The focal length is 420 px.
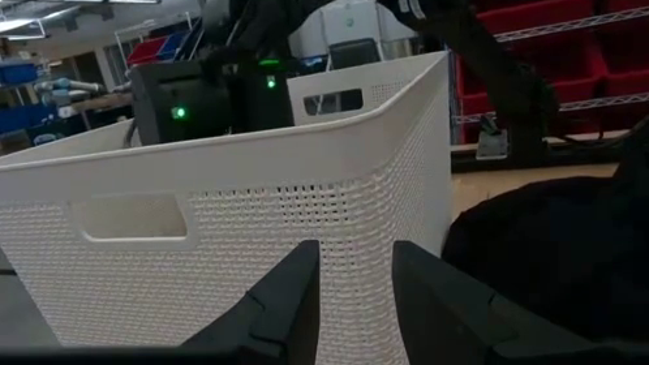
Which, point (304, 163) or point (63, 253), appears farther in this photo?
point (63, 253)

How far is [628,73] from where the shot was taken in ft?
6.094

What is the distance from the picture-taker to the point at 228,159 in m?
0.167

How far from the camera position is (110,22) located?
5314 mm

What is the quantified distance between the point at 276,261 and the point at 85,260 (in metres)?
0.117

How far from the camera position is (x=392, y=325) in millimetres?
189

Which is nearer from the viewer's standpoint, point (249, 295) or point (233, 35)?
point (249, 295)

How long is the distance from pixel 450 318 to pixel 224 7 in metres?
0.333

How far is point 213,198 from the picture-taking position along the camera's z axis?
0.178 meters

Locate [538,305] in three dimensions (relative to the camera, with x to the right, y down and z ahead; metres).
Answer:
(0.161, 0.092, 0.314)

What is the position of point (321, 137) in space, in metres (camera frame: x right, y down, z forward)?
(-0.001, -0.016, 0.149)

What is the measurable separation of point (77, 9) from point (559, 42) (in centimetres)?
552.0

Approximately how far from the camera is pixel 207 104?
1.069 ft

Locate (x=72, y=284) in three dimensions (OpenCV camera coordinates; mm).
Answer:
(-142, 58, 235)

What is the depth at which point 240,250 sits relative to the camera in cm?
18.2

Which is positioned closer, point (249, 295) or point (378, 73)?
point (249, 295)

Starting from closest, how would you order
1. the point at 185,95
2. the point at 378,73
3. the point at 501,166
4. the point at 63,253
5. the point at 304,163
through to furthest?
the point at 304,163 < the point at 63,253 < the point at 185,95 < the point at 378,73 < the point at 501,166

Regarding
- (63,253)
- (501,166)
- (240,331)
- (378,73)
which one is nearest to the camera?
(240,331)

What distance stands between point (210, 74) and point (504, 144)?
0.600 m

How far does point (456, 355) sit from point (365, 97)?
444 mm

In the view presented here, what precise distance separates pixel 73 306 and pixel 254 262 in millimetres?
136

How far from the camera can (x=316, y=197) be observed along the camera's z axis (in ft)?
0.527

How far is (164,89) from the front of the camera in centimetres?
30.8
